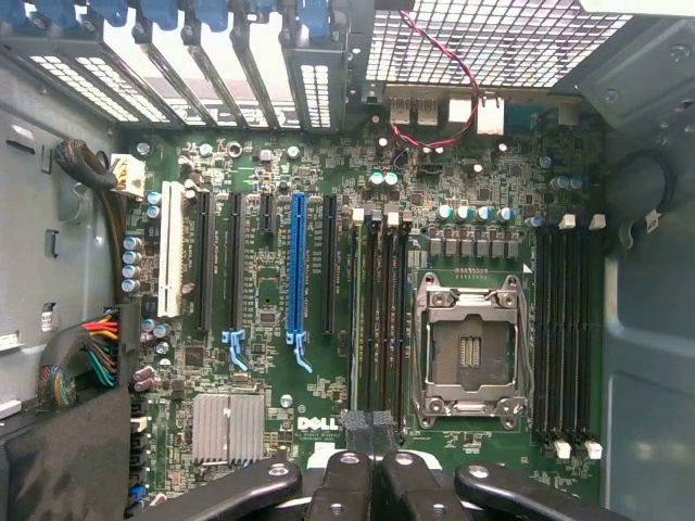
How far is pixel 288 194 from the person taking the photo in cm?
28.7

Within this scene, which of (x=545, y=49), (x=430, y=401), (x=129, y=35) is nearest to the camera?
(x=129, y=35)

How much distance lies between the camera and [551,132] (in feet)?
0.947

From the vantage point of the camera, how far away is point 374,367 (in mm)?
282

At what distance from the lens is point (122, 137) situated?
283 mm

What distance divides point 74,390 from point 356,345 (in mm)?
161

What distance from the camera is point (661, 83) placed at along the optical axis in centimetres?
19.8

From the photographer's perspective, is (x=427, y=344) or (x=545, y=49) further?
(x=427, y=344)

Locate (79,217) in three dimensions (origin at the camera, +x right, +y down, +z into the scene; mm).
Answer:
(-153, -27, 242)

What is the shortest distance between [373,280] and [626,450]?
0.192 meters

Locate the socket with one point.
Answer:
[469, 347]

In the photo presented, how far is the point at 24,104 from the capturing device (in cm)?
20.1

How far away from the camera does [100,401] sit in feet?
0.744

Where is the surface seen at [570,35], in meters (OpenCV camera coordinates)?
(0.104, -0.107, 0.197)

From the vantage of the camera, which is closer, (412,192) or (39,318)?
(39,318)

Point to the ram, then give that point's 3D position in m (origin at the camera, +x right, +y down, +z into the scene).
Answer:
[358,315], at (0.008, 0.033, 0.284)

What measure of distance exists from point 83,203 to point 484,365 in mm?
266

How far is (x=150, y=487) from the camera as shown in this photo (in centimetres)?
28.0

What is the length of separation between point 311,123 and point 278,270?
97mm
